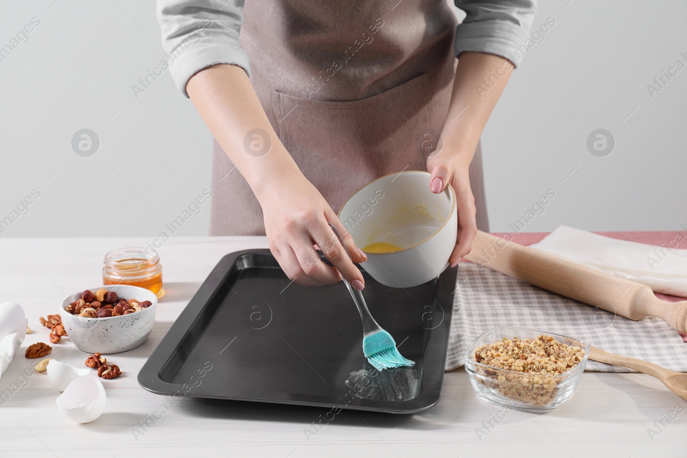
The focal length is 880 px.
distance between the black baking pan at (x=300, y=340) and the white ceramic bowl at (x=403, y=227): 187 millimeters.
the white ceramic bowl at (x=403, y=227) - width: 129 millimeters.
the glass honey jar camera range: 1047 millimeters.
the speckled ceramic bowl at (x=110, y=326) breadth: 95 millimeters.
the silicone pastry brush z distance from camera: 915 millimeters.
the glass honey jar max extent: 71 millimeters.
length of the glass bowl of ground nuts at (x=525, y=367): 114 millimeters.
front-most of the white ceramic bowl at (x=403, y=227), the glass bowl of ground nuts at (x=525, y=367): The glass bowl of ground nuts.
